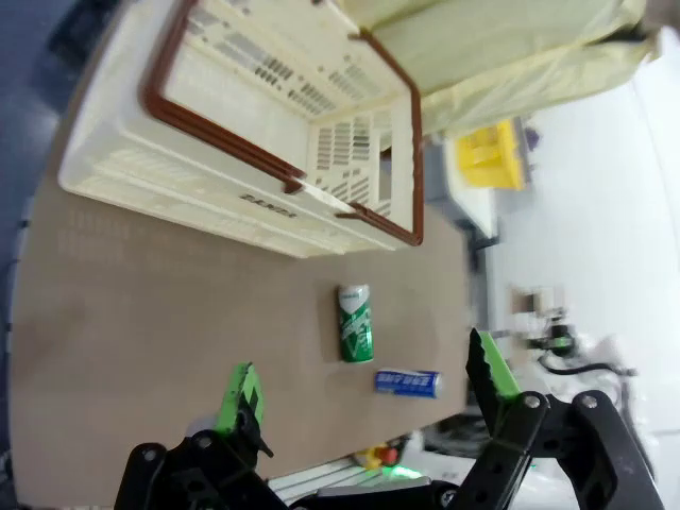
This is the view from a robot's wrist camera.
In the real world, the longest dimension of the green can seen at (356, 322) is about 13 cm.
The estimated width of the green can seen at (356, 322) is 6 cm.
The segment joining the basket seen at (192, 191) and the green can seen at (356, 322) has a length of 39 cm.
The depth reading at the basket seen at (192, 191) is 32 cm.
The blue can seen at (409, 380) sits 70 cm from the camera.
